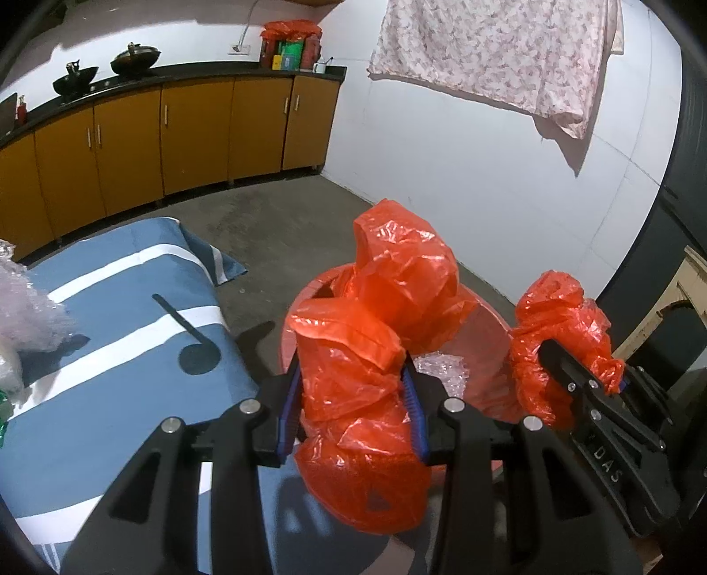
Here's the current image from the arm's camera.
- depth separation the surface at column 241, row 269 to the surface at column 448, row 73: 336 mm
- depth difference (the surface at column 235, row 210 farther than the surface at column 430, row 413): 1249 mm
